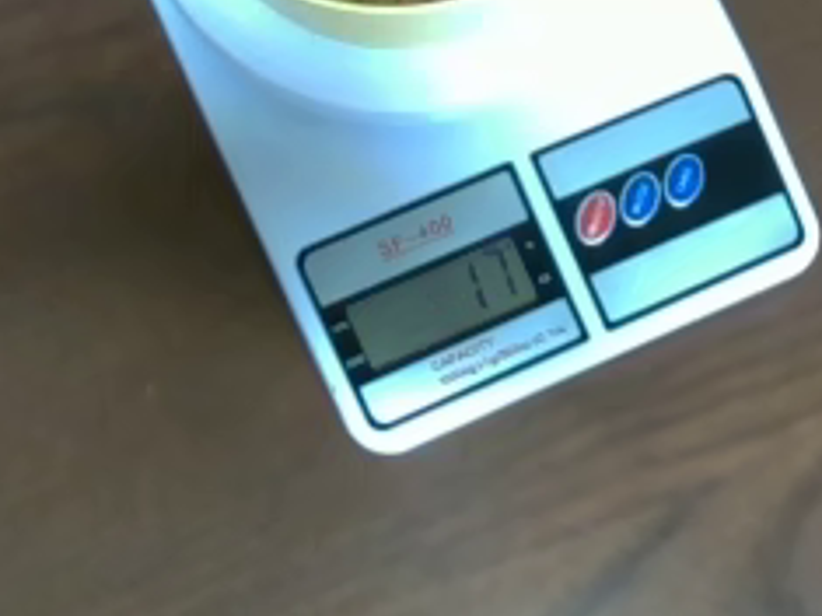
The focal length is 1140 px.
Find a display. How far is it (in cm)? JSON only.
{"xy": [473, 288], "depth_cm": 32.3}
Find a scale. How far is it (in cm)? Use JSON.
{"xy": [519, 183], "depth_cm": 32.5}
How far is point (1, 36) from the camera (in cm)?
33.5
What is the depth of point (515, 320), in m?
0.325
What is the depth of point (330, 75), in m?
0.300
